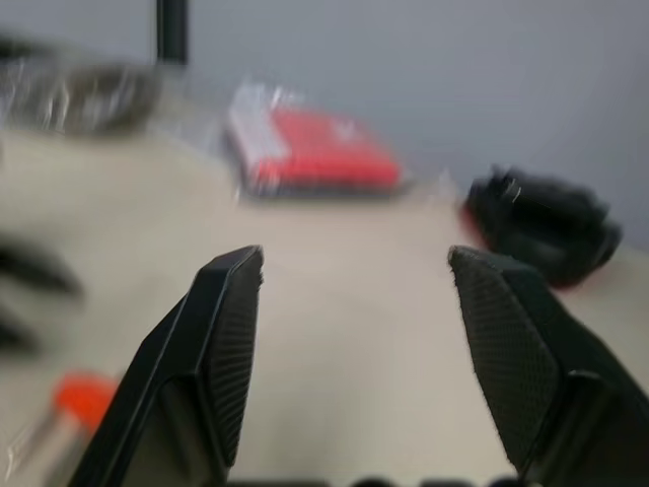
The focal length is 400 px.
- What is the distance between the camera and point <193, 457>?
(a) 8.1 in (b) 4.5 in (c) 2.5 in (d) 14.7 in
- (c) 2.5 in
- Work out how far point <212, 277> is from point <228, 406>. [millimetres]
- 23 mm
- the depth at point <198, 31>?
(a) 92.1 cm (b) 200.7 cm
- (a) 92.1 cm
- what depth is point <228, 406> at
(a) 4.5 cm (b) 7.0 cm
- (b) 7.0 cm
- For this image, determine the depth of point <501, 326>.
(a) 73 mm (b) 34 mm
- (a) 73 mm
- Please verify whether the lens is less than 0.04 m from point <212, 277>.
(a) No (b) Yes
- (a) No
